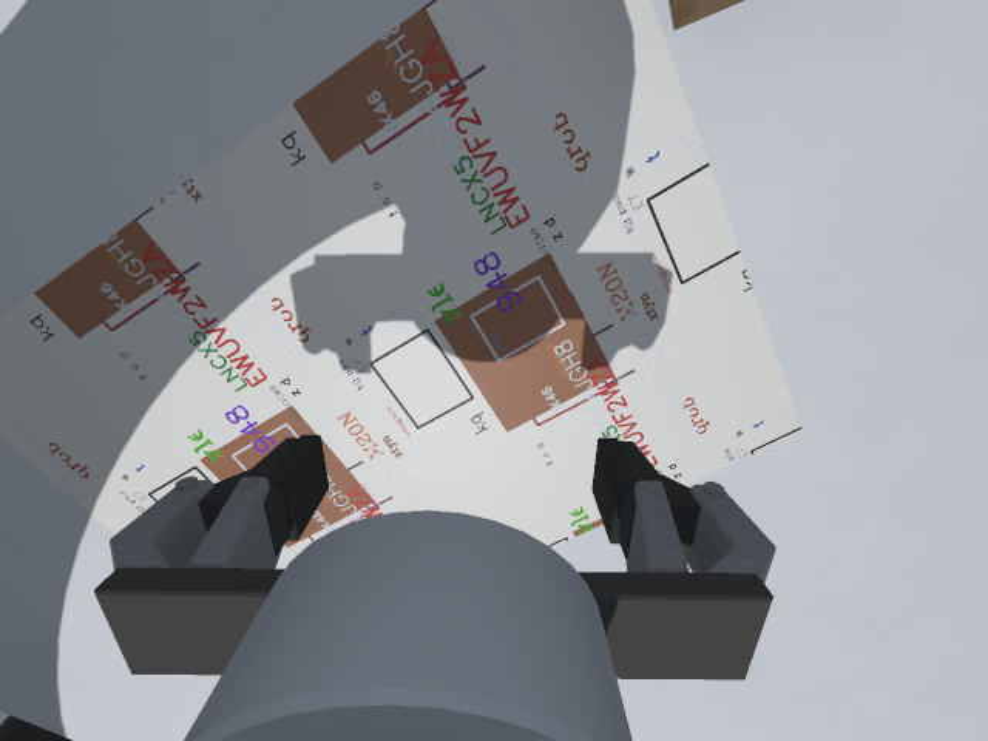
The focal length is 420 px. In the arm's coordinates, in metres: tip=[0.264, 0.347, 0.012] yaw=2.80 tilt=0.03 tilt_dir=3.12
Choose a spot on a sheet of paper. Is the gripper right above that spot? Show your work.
Sheet of paper: at (419, 290)
Spot straight below the gripper: (465, 397)
Error right in the image ≈ -0.017 m
Error up in the image ≈ 0.045 m
Image right, in the arm's axes = (cos(yaw), sin(yaw)) = (cos(2.80), sin(2.80)) = (-0.942, 0.335)
Image up, in the arm's axes = (-sin(yaw), cos(yaw)) = (-0.335, -0.942)
Move = error right × image right + error up × image up = -0.017 × (-0.942, 0.335) + 0.045 × (-0.335, -0.942) = (0.001, -0.048) m
Target = tip + move = (0.264, 0.347) + (0.001, -0.048) = (0.265, 0.299) m
Length of the move = √(0.001² + (-0.048)²) = 0.048 m
Lined up (within 0.02 m)? 0.048 ≥ 0.02, so no
